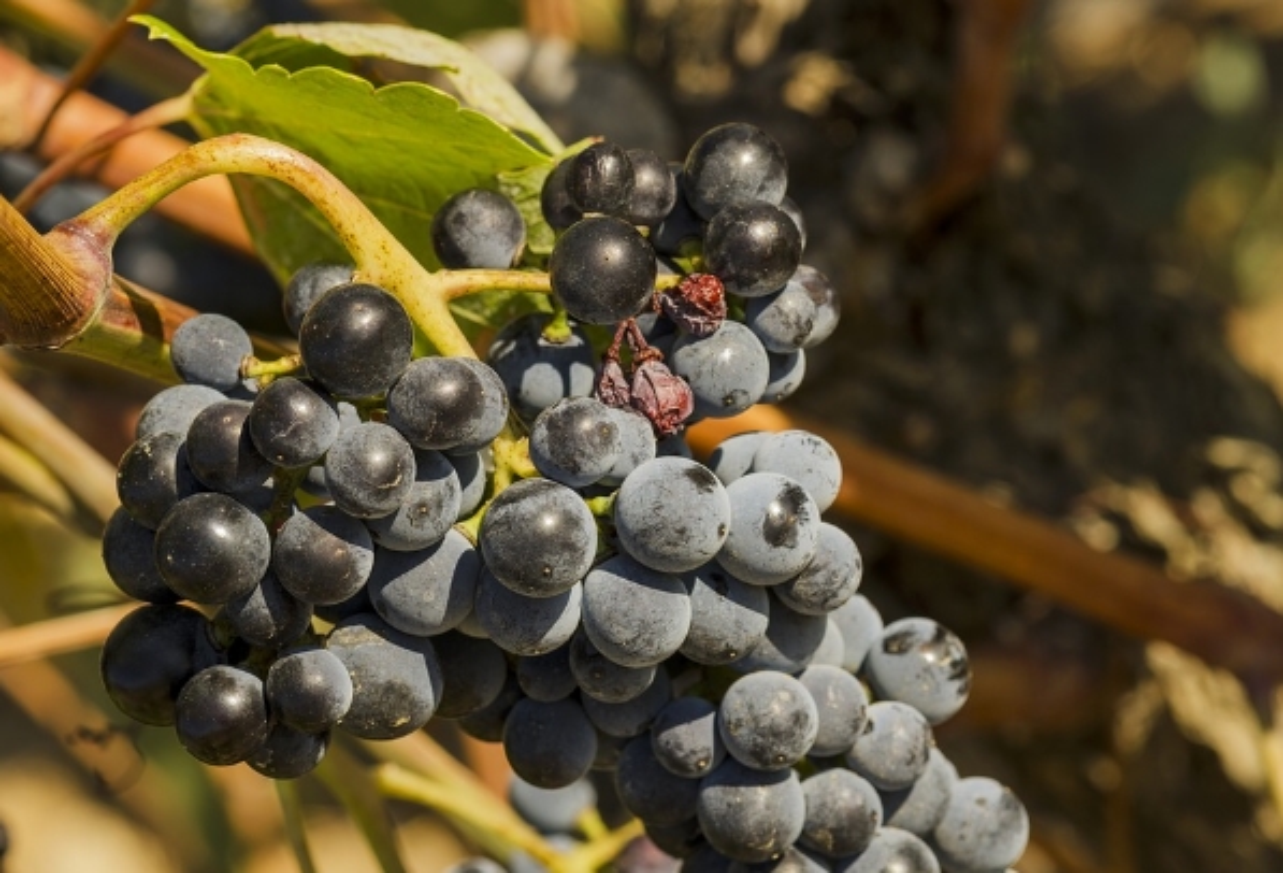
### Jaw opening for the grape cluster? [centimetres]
~9.0 cm

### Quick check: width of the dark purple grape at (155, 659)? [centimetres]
~1.6 cm

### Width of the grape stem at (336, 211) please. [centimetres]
~0.4 cm

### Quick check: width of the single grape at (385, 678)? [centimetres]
~1.5 cm

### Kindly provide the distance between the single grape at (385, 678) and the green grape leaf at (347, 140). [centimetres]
~8.3 cm

